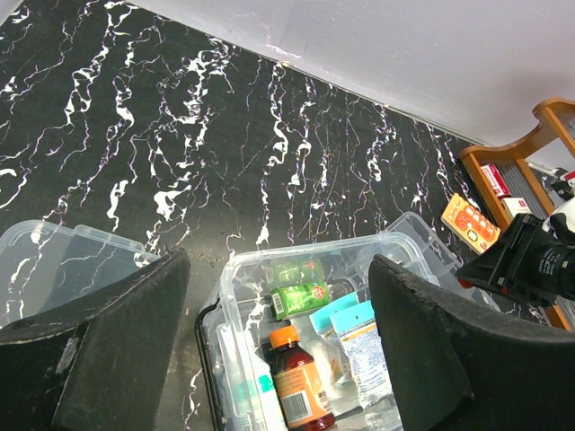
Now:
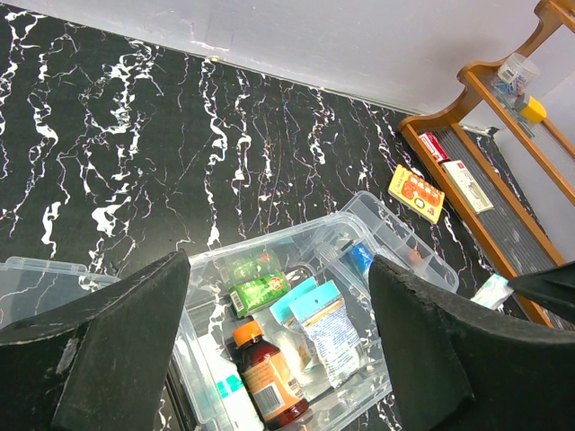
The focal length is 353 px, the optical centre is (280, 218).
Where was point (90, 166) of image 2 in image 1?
[158, 151]
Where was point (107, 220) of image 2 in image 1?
[167, 204]
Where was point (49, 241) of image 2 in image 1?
[113, 215]
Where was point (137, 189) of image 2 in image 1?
[197, 179]
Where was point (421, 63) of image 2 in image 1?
[494, 92]
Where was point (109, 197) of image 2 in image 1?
[171, 182]
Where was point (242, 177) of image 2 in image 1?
[297, 182]
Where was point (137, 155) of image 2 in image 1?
[202, 147]
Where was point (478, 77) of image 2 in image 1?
[556, 114]
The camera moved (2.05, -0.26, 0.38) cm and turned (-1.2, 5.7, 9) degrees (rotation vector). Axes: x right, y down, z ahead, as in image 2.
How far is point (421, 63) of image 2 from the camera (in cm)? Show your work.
In image 1: (494, 92)
Lens distortion: small
Without the rotation = (494, 92) rotated by (1.2, -5.7, -9) degrees = (429, 62)
Shift in x = 429 - 421 = 8 px, too small to triangulate
Estimated depth ≈ 72.5 cm
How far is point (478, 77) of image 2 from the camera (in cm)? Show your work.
In image 1: (556, 114)
Lens distortion: small
Without the rotation = (556, 114) rotated by (1.2, -5.7, -9) degrees = (487, 76)
Shift in x = 487 - 478 = 9 px, too small to triangulate
Estimated depth ≈ 63.0 cm
